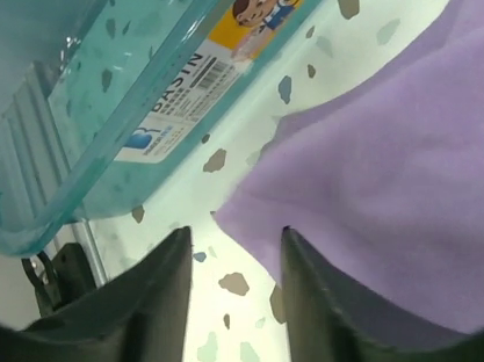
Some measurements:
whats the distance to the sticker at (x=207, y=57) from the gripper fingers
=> It's 4.0 in.
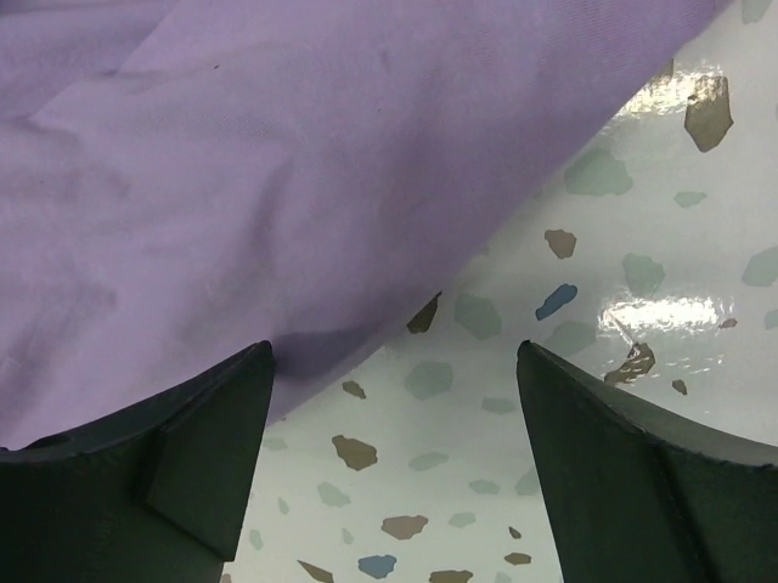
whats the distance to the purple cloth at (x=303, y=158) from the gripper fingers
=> It's 2.5 in.
